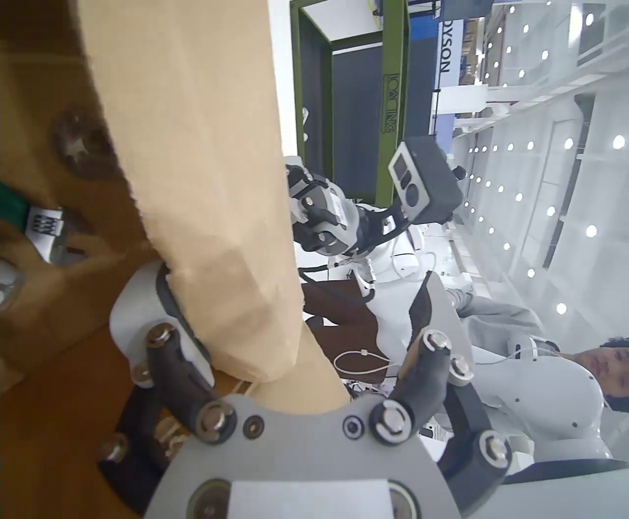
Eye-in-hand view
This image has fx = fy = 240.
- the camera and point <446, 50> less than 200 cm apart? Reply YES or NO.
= NO
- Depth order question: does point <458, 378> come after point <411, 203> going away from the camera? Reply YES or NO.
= NO
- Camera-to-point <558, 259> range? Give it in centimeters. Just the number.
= 366.9
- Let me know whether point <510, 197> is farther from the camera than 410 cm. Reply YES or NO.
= YES
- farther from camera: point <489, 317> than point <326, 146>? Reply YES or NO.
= NO
